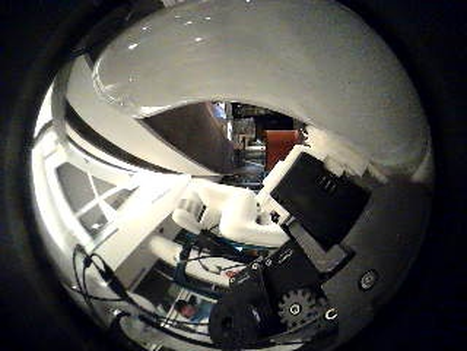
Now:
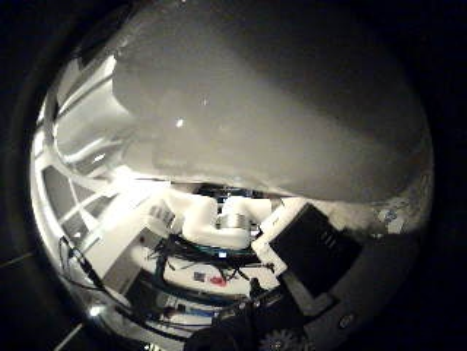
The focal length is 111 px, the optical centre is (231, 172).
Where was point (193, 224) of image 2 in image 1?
[231, 221]
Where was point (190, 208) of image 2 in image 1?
[226, 202]
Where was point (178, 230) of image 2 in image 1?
[211, 225]
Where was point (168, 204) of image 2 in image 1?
[201, 196]
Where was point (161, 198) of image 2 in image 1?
[192, 190]
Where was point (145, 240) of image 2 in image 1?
[164, 231]
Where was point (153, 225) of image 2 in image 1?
[183, 220]
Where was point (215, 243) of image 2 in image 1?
[258, 241]
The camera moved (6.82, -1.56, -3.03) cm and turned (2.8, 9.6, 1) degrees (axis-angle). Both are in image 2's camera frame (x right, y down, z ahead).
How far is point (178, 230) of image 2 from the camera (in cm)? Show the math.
In image 1: (211, 225)
Lens distortion: too large to triangulate
Depth ≈ 35.5 cm
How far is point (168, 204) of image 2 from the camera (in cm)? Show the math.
In image 1: (201, 196)
Lens distortion: too large to triangulate
Depth ≈ 33.6 cm
